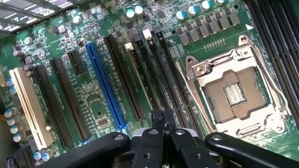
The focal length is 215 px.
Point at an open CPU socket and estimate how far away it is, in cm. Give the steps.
Pixel: (235, 91)
Edge pixels: (222, 54), (254, 134)
Span in pixels = sqrt((254 - 222)**2 + (134 - 54)**2) = 86 px
Real span ~ 8.3 cm
Depth = focal length * real span / span in pixels = 215 * 8.3 / 86 = 20.8 cm
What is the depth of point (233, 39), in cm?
21.0
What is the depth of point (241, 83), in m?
0.21
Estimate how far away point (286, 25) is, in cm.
20.2
